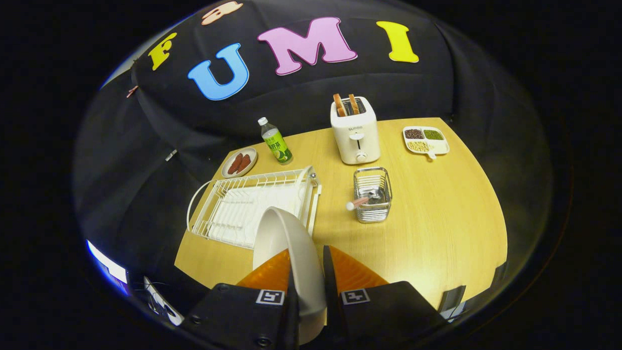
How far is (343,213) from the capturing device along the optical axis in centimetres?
39.2

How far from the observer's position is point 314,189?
1.559ft

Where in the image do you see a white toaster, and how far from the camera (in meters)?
[355, 129], 0.394 meters

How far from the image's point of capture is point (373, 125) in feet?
1.26

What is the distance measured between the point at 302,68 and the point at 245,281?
75.5cm

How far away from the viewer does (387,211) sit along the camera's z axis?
30.9 centimetres

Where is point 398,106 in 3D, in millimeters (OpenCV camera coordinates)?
(417, -386, 649)

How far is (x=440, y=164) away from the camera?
382 millimetres

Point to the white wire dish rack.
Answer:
(239, 206)

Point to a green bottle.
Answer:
(275,141)

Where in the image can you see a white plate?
(289, 246)

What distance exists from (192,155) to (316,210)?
99.7 cm

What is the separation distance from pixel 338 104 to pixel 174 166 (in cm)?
107.0

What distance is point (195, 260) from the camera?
16.49 inches

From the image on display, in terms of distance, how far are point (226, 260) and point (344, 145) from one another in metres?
0.53

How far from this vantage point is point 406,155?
1.493ft

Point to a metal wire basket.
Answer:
(372, 194)

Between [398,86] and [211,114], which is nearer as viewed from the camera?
[398,86]

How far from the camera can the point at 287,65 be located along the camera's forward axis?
0.53m

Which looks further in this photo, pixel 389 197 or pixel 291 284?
pixel 389 197

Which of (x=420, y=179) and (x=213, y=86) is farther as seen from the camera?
(x=213, y=86)

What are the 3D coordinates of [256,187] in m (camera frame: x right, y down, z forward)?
(-0.191, 0.050, 0.555)
